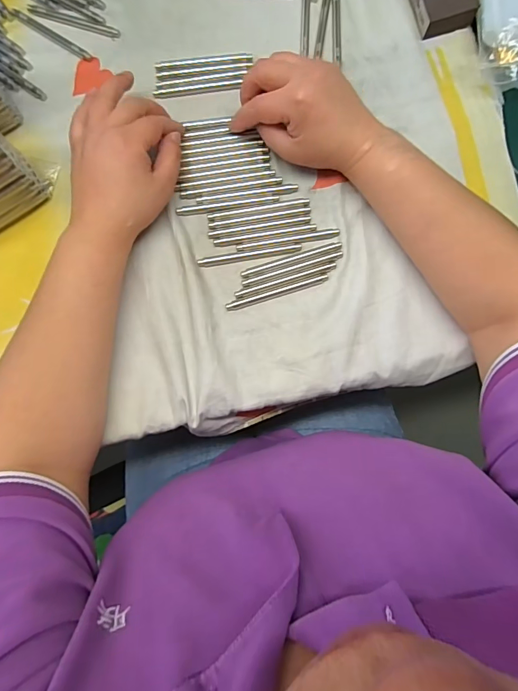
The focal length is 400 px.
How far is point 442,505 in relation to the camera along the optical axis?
24.5cm

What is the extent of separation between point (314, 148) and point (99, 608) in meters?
0.344

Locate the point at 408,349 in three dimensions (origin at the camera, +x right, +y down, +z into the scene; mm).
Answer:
(132, 2, 356)

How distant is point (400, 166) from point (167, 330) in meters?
0.237

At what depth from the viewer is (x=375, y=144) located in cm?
32.0

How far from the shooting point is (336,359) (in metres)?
0.351

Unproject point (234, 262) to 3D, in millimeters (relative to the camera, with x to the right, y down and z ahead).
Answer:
(-22, -76, 360)

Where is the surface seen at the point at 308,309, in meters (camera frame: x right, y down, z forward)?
(0.044, -0.033, 0.357)

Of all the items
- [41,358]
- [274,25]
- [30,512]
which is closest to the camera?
[30,512]

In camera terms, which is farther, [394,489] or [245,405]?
[245,405]

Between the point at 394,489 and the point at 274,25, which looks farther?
the point at 274,25

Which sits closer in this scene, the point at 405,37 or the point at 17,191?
the point at 17,191

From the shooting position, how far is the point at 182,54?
37.5 cm

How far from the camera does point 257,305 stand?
1.177 ft

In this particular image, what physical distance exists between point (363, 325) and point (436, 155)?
181 millimetres

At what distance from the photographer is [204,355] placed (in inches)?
13.60

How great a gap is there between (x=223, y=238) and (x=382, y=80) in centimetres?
22.6

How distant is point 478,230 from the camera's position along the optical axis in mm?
305

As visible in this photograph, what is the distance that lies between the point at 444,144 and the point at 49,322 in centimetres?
38.0

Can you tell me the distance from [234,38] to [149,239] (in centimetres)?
21.9

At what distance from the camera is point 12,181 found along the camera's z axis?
1.052 ft

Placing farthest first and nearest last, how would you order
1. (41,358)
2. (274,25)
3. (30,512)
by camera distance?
(274,25), (41,358), (30,512)

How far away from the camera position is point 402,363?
1.168 feet
